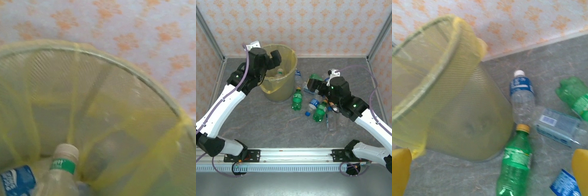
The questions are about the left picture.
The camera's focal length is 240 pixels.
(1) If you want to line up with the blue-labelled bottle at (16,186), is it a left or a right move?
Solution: left
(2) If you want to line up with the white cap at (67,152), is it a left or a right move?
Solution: left
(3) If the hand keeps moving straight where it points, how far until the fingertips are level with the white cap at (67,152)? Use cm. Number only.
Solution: 23.1
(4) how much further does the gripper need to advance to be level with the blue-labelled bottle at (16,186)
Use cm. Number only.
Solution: 19.0
